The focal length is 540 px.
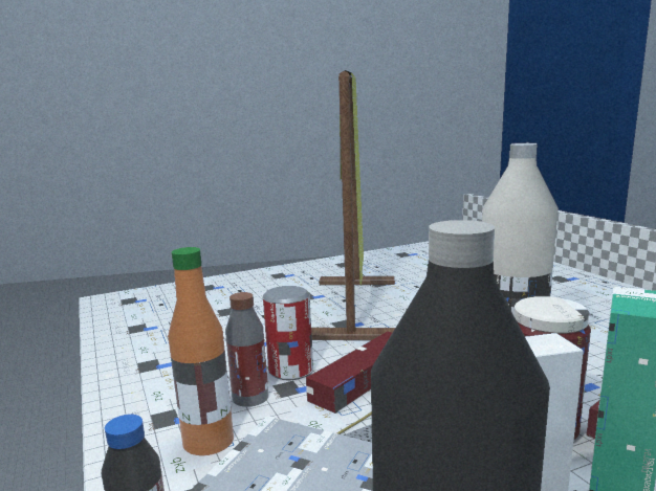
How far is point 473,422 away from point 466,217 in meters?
1.332

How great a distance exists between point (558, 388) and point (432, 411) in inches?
9.23

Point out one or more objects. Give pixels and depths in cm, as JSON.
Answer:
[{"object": "can", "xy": [288, 332], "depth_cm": 73.6}, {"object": "bottle", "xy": [198, 361], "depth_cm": 56.6}, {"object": "box", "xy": [345, 377], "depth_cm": 68.9}]

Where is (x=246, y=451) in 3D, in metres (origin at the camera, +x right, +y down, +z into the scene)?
(-0.085, 0.217, 0.557)

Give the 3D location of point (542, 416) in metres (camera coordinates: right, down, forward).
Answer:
(0.099, 0.080, 0.255)

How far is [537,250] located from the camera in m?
0.670

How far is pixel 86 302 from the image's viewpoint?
3.651ft

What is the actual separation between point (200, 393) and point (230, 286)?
2.013 feet

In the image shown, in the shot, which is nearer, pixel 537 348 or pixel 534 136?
pixel 537 348

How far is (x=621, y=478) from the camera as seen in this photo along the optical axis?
1.492 feet

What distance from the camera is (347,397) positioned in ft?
2.251

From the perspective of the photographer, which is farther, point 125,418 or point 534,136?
point 534,136

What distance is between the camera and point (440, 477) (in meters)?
0.250

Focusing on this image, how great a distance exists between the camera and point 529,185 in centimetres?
66.6

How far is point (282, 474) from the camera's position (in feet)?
1.706

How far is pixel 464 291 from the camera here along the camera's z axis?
25.3 cm

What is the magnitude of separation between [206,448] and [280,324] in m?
0.199
